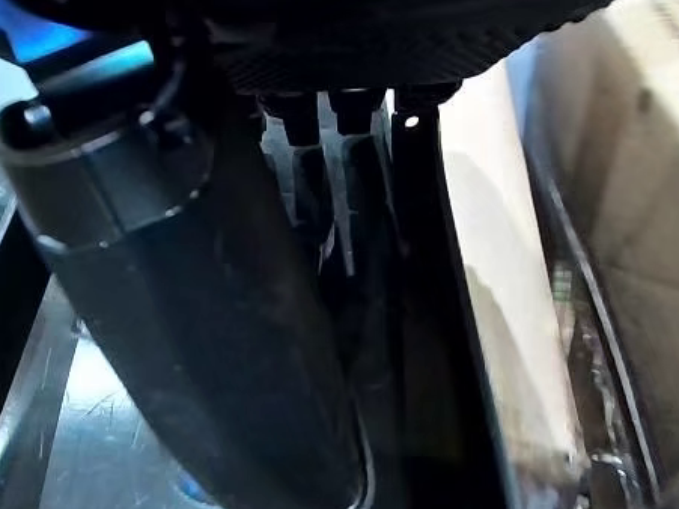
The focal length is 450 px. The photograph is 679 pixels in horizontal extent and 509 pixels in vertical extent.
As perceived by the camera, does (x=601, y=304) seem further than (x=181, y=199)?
Yes

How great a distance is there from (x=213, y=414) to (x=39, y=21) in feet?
0.188

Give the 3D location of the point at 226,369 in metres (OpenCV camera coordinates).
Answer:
(-0.017, 0.017, 0.067)

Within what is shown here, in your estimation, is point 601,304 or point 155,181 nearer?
point 155,181

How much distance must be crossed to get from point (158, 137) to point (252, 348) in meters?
0.033

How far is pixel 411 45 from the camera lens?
0.221 ft

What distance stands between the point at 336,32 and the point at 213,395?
5.5 cm

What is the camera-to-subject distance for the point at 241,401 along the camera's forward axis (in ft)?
0.230

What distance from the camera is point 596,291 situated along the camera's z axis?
17.5 centimetres

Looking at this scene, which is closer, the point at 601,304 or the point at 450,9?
the point at 450,9

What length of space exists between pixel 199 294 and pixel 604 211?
0.167 metres

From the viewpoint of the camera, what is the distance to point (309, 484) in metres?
0.084

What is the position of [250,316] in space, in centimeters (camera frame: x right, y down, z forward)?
(-1.3, 0.9, 6.6)

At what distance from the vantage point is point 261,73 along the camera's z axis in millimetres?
70

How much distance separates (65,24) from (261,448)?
67 mm

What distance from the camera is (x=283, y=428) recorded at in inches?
2.97

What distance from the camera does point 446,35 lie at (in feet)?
0.214

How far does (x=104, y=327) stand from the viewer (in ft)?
0.199

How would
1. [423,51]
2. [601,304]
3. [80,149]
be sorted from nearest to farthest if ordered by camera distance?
[80,149]
[423,51]
[601,304]

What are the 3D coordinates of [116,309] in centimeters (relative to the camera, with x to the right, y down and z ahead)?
(-3.0, 0.7, 5.9)

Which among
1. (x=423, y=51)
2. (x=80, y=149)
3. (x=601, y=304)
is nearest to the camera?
(x=80, y=149)

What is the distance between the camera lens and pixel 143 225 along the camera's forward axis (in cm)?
5.3

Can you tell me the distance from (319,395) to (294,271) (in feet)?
0.074
